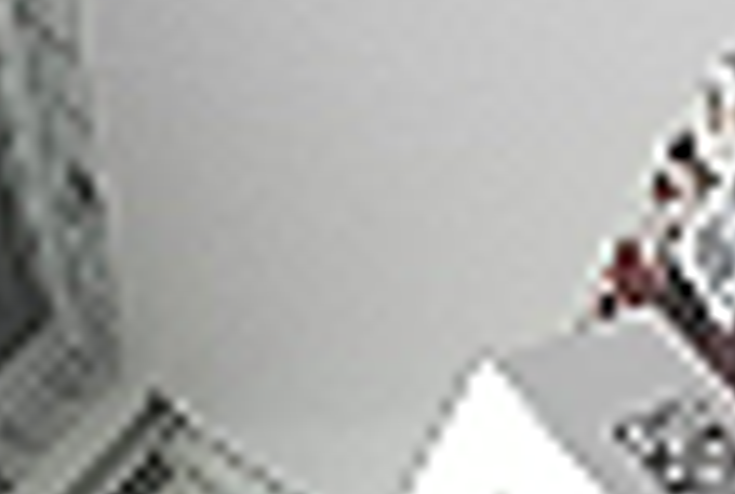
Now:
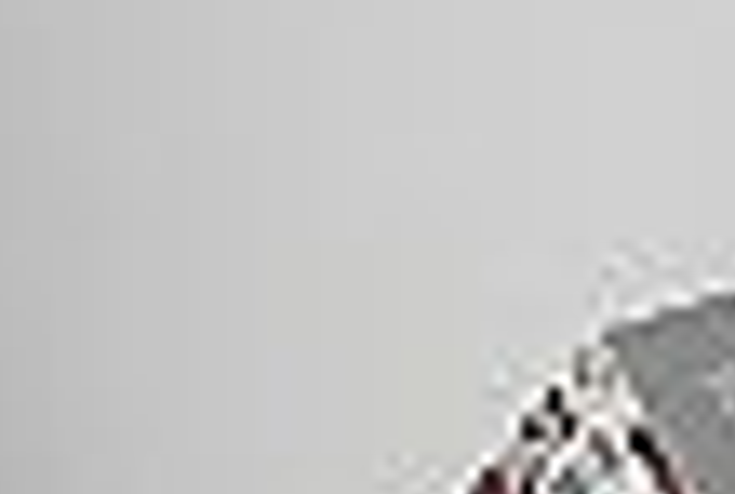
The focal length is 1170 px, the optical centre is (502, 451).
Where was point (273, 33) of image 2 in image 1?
out of view
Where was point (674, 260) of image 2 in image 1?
out of view
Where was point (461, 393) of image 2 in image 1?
out of view
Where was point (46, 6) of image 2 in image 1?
out of view
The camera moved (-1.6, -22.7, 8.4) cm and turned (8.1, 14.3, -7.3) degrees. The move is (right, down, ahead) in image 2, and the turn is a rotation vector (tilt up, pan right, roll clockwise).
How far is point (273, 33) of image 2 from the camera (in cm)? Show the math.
In image 1: out of view, so can't triangulate
Estimated depth: about 48.0 cm
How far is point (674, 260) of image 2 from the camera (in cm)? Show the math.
In image 1: out of view, so can't triangulate
Estimated depth: about 45.0 cm
